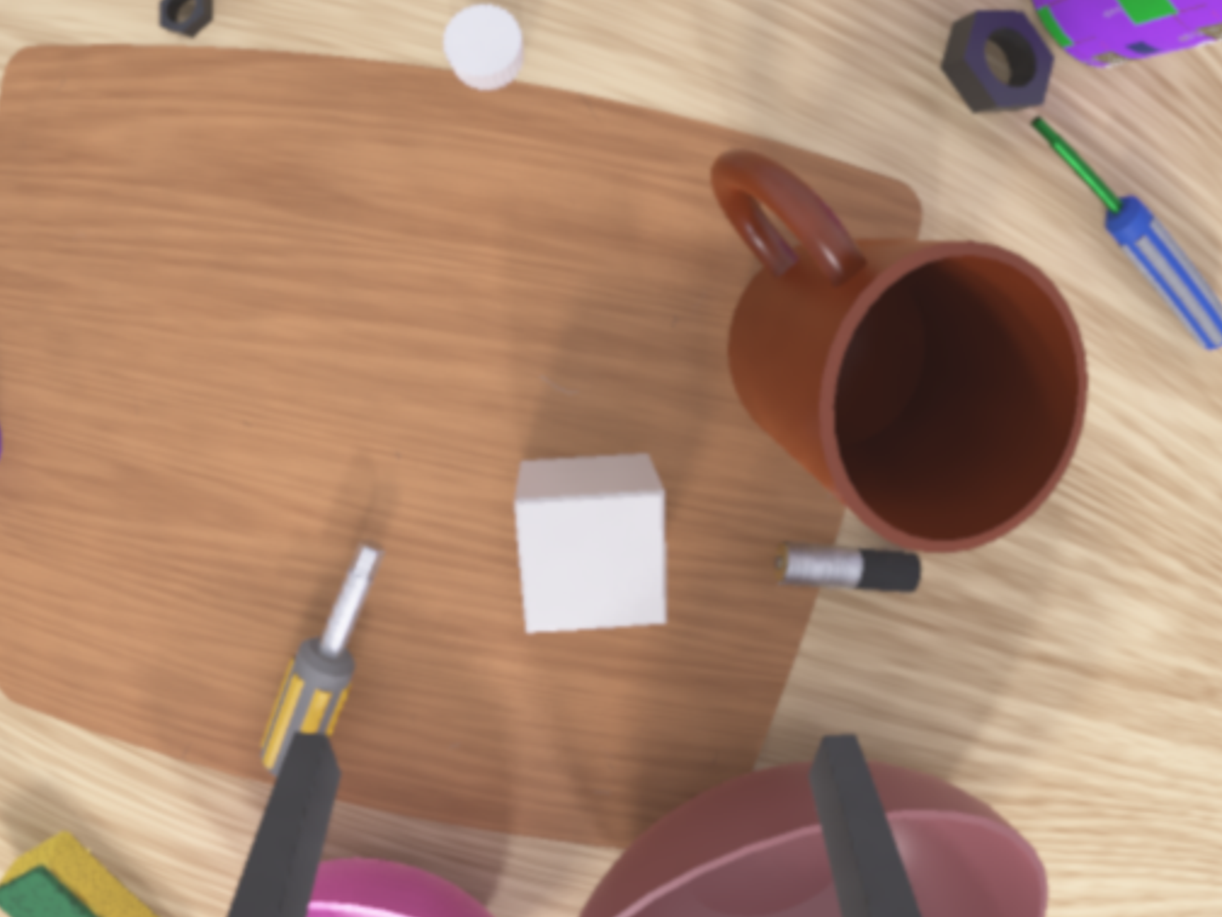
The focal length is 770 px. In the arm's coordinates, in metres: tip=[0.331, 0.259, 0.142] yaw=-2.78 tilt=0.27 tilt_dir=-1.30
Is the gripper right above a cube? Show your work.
Cube: at (590, 542)
Spot straight below the gripper: (568, 578)
Error right in the picture ≈ 0.006 m
Error up in the picture ≈ 0.011 m
Picture right, in the arm's axes = (cos(yaw), sin(yaw)) = (cos(-2.78), sin(-2.78)) = (-0.935, -0.354)
Picture up, in the arm's axes = (-sin(yaw), cos(yaw)) = (0.354, -0.935)
Move = error right · picture right + error up · picture up = 0.006 · (-0.935, -0.354) + 0.011 · (0.354, -0.935) = (-0.002, -0.012) m
Goal = tip + move = (0.331, 0.259) + (-0.002, -0.012) = (0.329, 0.247) m
Distance to move = √((-0.002)² + (-0.012)²) = 0.012 m
Lined up (within 0.02 m)? 0.012 < 0.02, so yes
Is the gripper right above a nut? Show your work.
Nut: at (1017, 52)
Spot straight below the gripper: (568, 578)
Error right in the picture ≈ 0.147 m
Error up in the picture ≈ 0.165 m
Picture right, in the arm's axes = (cos(yaw), sin(yaw)) = (cos(-2.78), sin(-2.78)) = (-0.935, -0.354)
Picture up, in the arm's axes = (-sin(yaw), cos(yaw)) = (0.354, -0.935)
Move = error right · picture right + error up · picture up = 0.147 · (-0.935, -0.354) + 0.165 · (0.354, -0.935) = (-0.079, -0.206) m
Goal = tip + move = (0.331, 0.259) + (-0.079, -0.206) = (0.252, 0.053) m
Distance to move = √((-0.079)² + (-0.206)²) = 0.221 m
Lined up (within 0.02 m)? 0.221 ≥ 0.02, so no
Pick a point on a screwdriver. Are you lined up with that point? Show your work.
Screwdriver: at (321, 665)
Spot straight below the gripper: (568, 578)
Error right in the picture ≈ -0.081 m
Error up in the picture ≈ -0.041 m
Picture right, in the arm's axes = (cos(yaw), sin(yaw)) = (cos(-2.78), sin(-2.78)) = (-0.935, -0.354)
Picture up, in the arm's axes = (-sin(yaw), cos(yaw)) = (0.354, -0.935)
Move = error right · picture right + error up · picture up = -0.081 · (-0.935, -0.354) + (-0.041) · (0.354, -0.935) = (0.061, 0.067) m
Goal = tip + move = (0.331, 0.259) + (0.061, 0.067) = (0.392, 0.326) m
Distance to move = √(0.061² + 0.067²) = 0.091 m
Lined up (within 0.02 m)? 0.091 ≥ 0.02, so no
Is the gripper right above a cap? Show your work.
Cap: at (483, 47)
Spot straight below the gripper: (568, 578)
Error right in the picture ≈ -0.023 m
Error up in the picture ≈ 0.146 m
Picture right, in the arm's axes = (cos(yaw), sin(yaw)) = (cos(-2.78), sin(-2.78)) = (-0.935, -0.354)
Picture up, in the arm's axes = (-sin(yaw), cos(yaw)) = (0.354, -0.935)
Move = error right · picture right + error up · picture up = -0.023 · (-0.935, -0.354) + 0.146 · (0.354, -0.935) = (0.073, -0.128) m
Goal = tip + move = (0.331, 0.259) + (0.073, -0.128) = (0.404, 0.131) m
Distance to move = √(0.073² + (-0.128)²) = 0.147 m
Lined up (within 0.02 m)? 0.147 ≥ 0.02, so no
